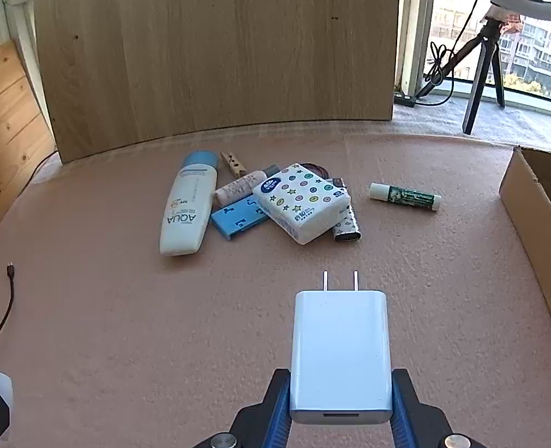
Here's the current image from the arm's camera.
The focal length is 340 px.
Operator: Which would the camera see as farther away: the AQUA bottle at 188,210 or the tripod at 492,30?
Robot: tripod
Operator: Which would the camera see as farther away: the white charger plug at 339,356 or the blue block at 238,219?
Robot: blue block
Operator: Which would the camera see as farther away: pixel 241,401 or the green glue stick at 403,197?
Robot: green glue stick at 403,197
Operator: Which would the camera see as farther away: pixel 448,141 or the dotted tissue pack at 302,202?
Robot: pixel 448,141
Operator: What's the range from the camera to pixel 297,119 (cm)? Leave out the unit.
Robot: 46.9
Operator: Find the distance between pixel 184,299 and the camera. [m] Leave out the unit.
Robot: 0.262
